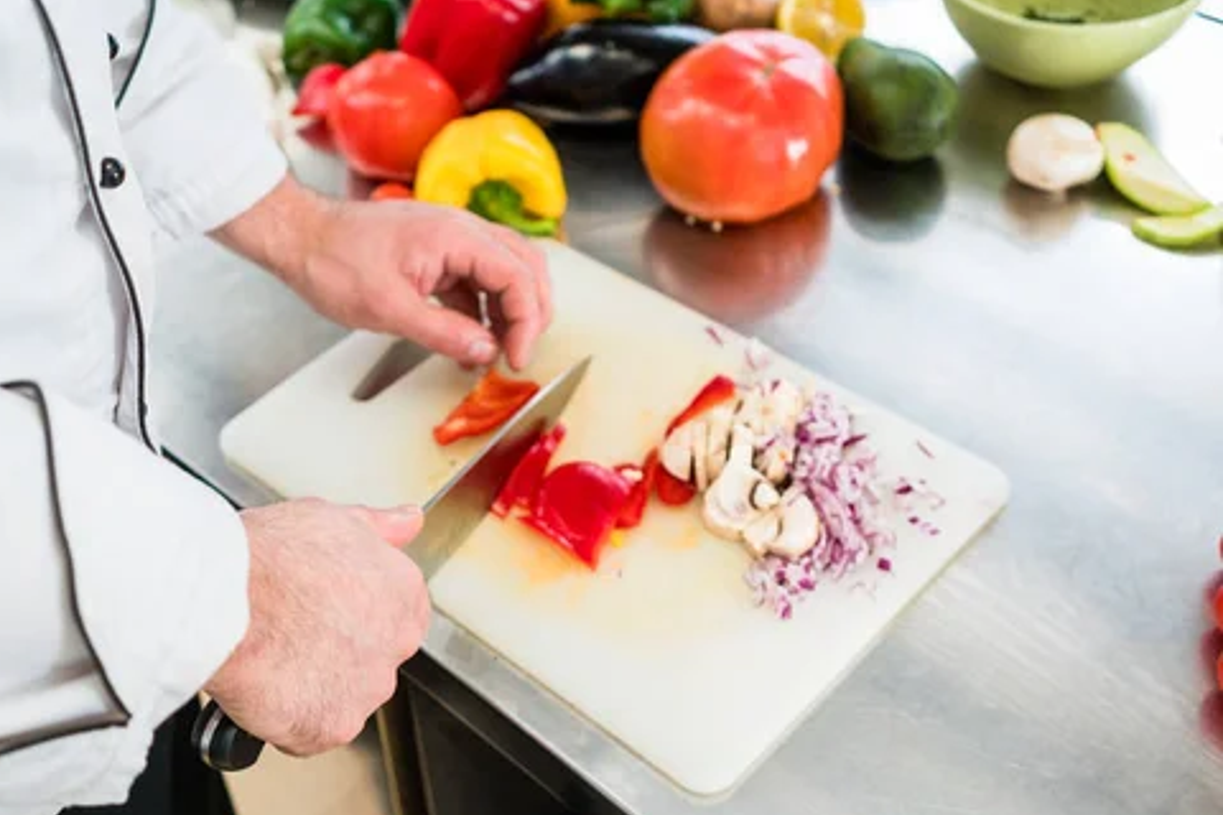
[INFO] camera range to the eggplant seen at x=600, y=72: 48.3 inches
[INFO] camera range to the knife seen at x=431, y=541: 39.7 inches
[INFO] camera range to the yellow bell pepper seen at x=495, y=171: 47.3 inches
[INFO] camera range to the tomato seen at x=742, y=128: 45.2 inches
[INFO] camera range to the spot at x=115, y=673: 32.6 inches
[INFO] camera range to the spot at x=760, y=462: 40.5 inches
